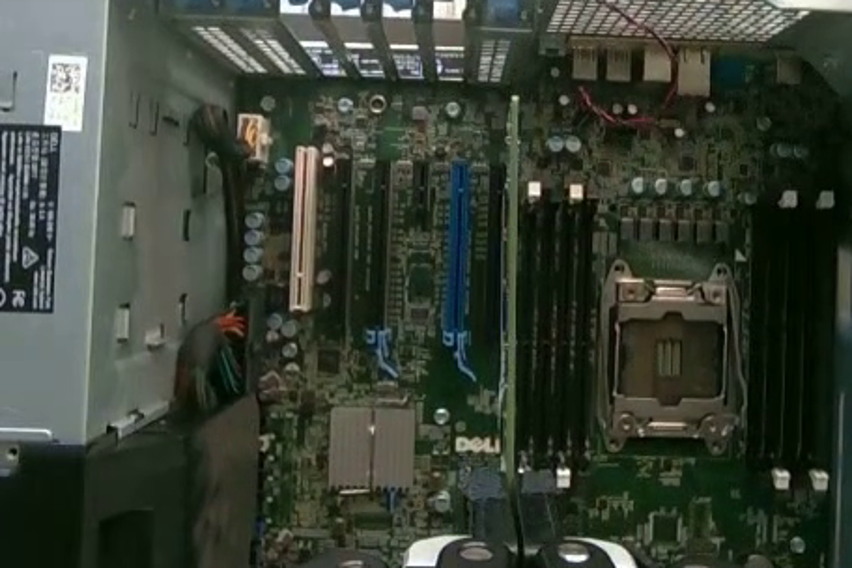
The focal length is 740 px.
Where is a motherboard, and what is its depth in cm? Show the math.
Position in the image: (550, 284)
Edge pixels: (246, 309), (824, 321)
Size in the image = √((824 - 246)² + (321 - 309)²) = 578 px
Physical size ≈ 30.7 cm
Depth = focal length × physical size / size in the image = 740 × 30.7 / 578 = 39.3 cm
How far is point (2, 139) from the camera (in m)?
0.249
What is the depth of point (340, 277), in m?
0.388
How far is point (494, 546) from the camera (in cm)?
10.2
